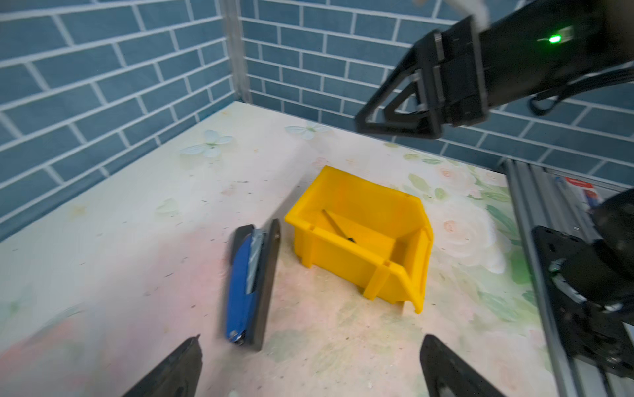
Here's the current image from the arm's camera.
Can you see whether point column 443, row 157 or point column 104, row 169 is farther from the camera?
(A) point column 443, row 157
(B) point column 104, row 169
(A)
distance from camera to point column 536, row 30?
(A) 0.14 m
(B) 0.29 m
(C) 0.07 m
(D) 0.03 m
(A)
Give me the depth of point column 557, row 75.
(A) 0.04 m
(B) 0.29 m
(C) 0.15 m
(D) 0.07 m
(C)
How far away does point column 255, row 35 sit from the point where this was shot?
(A) 0.27 m
(B) 0.56 m
(B)
does point column 109, row 363 sit closer to the lens than point column 224, row 214 does
(A) Yes
(B) No
(A)
distance point column 557, row 75 and point column 536, row 30
(A) 0.05 m
(B) 0.02 m
(C) 0.03 m
(C)
distance from point column 224, row 214 to point column 255, row 35?
(A) 0.13 m
(B) 0.46 m
(C) 0.24 m
(B)
For the log: distance between point column 104, row 169 and point column 443, row 157?
(A) 0.75 m
(B) 1.09 m
(A)
